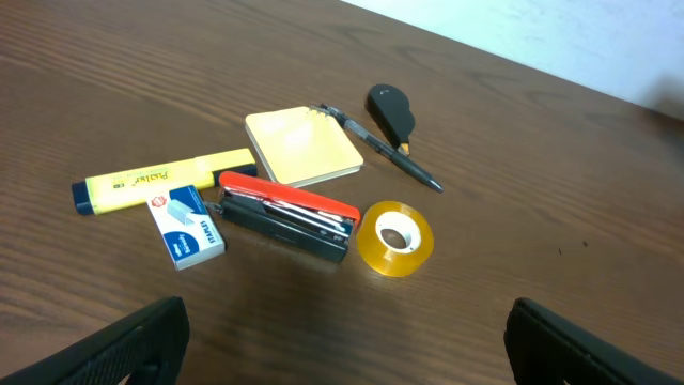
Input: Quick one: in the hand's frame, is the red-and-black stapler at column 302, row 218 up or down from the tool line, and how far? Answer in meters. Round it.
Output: For the arm to point straight at the red-and-black stapler at column 302, row 218, its up/down shift in gripper coordinates is 0.05 m down.
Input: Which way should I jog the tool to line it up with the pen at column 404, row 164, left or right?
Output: Right, as far as I can tell.
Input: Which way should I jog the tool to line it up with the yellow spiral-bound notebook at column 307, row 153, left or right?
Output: Left, as far as I can tell.
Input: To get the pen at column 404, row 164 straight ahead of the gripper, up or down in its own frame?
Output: To aim directly at the pen at column 404, row 164, the end effector must shift, in its own frame, down.
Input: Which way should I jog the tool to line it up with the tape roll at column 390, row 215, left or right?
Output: Right, as far as I can tell.
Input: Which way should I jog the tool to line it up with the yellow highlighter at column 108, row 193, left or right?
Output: Left, as far as I can tell.
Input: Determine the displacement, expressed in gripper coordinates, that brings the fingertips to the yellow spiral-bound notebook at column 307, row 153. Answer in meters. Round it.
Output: Shift 0.03 m to the left, 0.03 m down and 0.21 m forward.
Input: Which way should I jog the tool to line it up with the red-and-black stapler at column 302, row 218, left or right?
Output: Left, as far as I can tell.
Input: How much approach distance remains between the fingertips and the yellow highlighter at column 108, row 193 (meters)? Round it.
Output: Approximately 0.13 m.
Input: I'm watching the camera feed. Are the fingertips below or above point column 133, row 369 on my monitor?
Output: In the 2D image, the fingertips are above point column 133, row 369.
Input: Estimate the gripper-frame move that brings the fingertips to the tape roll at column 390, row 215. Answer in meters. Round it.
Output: Using the gripper's own axes, the move from the fingertips to the tape roll at column 390, row 215 is 0.04 m to the right, 0.06 m down and 0.16 m forward.
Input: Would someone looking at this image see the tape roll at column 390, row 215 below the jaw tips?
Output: No.
